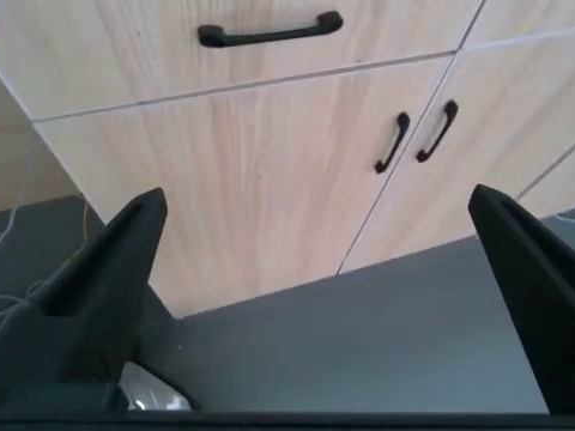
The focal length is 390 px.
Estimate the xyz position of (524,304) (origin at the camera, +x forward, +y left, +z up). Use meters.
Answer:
(0.097, -0.060, -0.023)

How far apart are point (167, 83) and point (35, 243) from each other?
3.241 ft

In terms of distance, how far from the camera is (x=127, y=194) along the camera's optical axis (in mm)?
534

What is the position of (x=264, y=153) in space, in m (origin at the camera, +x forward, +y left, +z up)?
(0.556, 0.033, 0.087)

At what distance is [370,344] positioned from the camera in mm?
1053

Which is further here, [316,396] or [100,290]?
[316,396]

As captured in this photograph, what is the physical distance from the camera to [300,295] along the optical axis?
1.09 m

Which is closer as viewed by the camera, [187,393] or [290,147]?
[290,147]

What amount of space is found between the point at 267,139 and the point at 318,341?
2.259 ft

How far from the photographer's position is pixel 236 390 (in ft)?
3.21

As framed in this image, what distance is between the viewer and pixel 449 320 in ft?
3.61

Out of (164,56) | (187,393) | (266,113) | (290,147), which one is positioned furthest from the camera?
(187,393)

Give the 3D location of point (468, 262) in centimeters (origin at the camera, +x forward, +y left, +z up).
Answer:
(117.4, -55.4, -14.6)

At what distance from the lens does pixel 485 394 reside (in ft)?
3.37

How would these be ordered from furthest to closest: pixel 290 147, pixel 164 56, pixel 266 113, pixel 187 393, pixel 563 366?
pixel 187 393, pixel 290 147, pixel 266 113, pixel 164 56, pixel 563 366

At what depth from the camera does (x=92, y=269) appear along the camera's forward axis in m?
0.09

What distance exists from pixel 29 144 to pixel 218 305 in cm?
68.2

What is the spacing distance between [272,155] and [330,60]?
0.18 m

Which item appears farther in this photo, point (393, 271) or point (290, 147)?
point (393, 271)

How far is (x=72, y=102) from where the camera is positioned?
36.1 cm

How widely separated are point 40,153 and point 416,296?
1.15m

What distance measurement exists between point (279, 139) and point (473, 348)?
2.938ft

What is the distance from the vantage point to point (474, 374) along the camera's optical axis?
1047 millimetres
